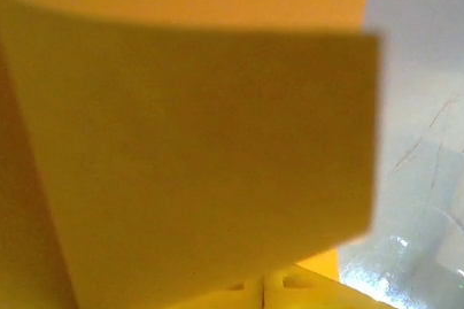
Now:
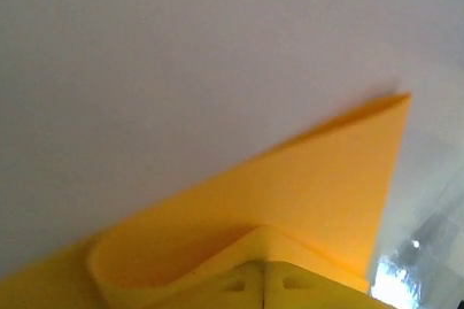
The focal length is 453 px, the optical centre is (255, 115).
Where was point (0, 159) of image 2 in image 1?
out of view
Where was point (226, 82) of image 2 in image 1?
out of view
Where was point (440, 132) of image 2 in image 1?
[429, 30]
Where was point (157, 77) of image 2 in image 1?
out of view
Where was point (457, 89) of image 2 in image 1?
out of view
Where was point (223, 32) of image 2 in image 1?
out of view
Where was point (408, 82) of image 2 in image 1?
out of view
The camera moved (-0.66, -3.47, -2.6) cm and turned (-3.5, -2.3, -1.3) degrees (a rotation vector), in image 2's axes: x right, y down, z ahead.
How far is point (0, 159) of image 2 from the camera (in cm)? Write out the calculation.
In image 1: out of view, so can't triangulate
Depth ~ 4.8 cm
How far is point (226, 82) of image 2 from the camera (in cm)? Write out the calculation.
In image 1: out of view, so can't triangulate
Depth ~ 6.7 cm
